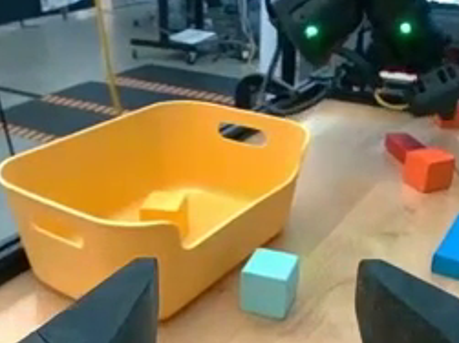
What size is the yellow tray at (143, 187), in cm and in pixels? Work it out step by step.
Real span ≈ 20.9 cm
Edges: (30, 260), (302, 156)
Span in pixels = √((302 - 30)² + (260 - 156)²) = 291 px
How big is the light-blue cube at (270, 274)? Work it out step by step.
Real span ≈ 4.0 cm
Edges: (261, 313), (276, 251)
Span in pixels = √((276 - 261)² + (313 - 251)²) = 64 px
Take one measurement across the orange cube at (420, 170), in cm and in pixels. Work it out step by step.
Real span ≈ 4.3 cm
Edges: (403, 170), (454, 170)
Span in pixels = 454 - 403 = 51 px
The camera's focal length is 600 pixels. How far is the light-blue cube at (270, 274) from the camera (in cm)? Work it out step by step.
Distance = focal length × real span / span in pixels = 600 × 4.0 / 64 = 37.5 cm
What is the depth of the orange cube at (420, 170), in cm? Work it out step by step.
Distance = focal length × real span / span in pixels = 600 × 4.3 / 51 = 50.6 cm
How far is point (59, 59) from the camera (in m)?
4.810
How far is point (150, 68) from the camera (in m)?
4.199
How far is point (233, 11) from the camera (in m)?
4.704
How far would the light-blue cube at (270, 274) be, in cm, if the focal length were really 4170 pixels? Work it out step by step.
Distance = focal length × real span / span in pixels = 4170 × 4.0 / 64 = 260.6 cm
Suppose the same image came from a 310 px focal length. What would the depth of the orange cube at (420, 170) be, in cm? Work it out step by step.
Distance = focal length × real span / span in pixels = 310 × 4.3 / 51 = 26.1 cm
